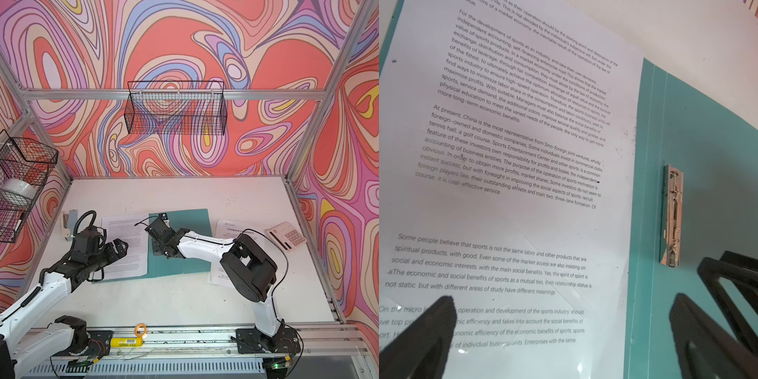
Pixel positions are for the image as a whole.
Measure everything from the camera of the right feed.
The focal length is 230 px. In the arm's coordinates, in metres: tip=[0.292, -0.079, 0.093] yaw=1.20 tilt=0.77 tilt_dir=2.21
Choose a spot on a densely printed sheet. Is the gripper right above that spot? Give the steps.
Densely printed sheet: pixel (512, 154)
Where the gripper would land: (504, 274)
Gap right in the picture ~ 0.002 m
Gap up in the picture ~ 0.081 m
Picture right, in the arm's axes = (cos(yaw), sin(yaw)) = (cos(1.20), sin(1.20)) = (0.362, 0.932)
Picture up, in the arm's axes = (-sin(yaw), cos(yaw)) = (-0.932, 0.362)
Move = gap right * picture right + gap up * picture up = 0.002 * (0.362, 0.932) + 0.081 * (-0.932, 0.362) = (-0.075, 0.031) m
Goal = tip + move = (0.292, -0.079) + (-0.075, 0.031) = (0.217, -0.048) m
Length of the move = sqrt((-0.075)**2 + 0.031**2) = 0.081 m
Lined up (within 0.02 m)? 0.081 >= 0.02, so no
